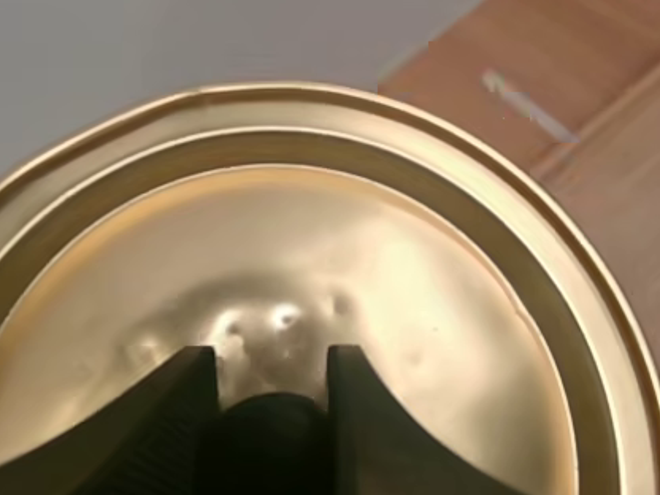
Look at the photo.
Please estimate how far the surface at (80, 34) lies from the gold lid at (265, 313). Round it.

22 centimetres

The surface at (611, 26) and the gold lid at (265, 313): which one is nearer to the camera?

the gold lid at (265, 313)

What's the z-distance of the surface at (91, 389) from the camera? Round it.

14 centimetres

Based on this photo, what's the distance between the surface at (161, 324) and the surface at (69, 83)? Round it.

22 centimetres

The surface at (69, 83) — depth? Round it.

31 centimetres

Could you check which is nearer to the camera, the surface at (161, 324) or the surface at (186, 80)?

the surface at (161, 324)

How far is the surface at (278, 254) from me, looking through this camera? Round it.

15 centimetres

What's the length of the vector from the surface at (91, 389) to the surface at (611, 26)? Round it.

48 centimetres

